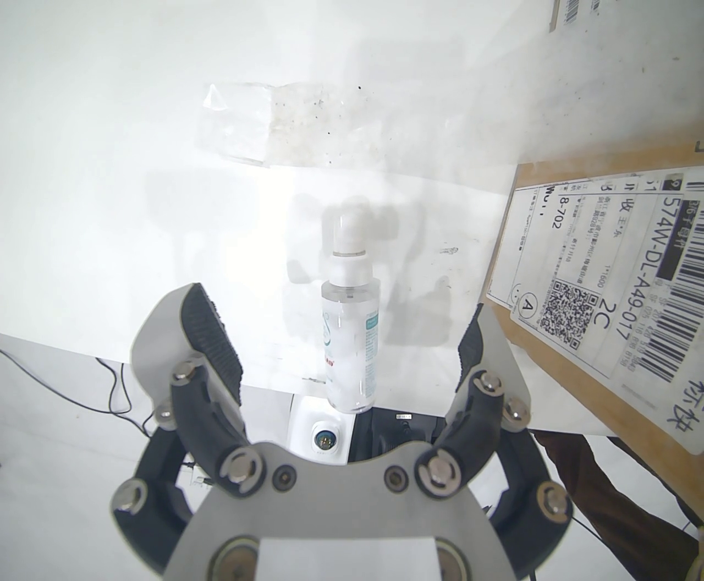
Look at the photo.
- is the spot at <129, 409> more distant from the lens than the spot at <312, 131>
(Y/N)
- Y
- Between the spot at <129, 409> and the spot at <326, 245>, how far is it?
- roughly 48.8 in
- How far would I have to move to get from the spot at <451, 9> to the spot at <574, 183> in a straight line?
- roughly 4.9 in
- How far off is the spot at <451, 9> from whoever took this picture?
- roughly 5.5 in
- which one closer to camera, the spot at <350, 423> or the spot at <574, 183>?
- the spot at <574, 183>
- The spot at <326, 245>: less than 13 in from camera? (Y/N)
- Y
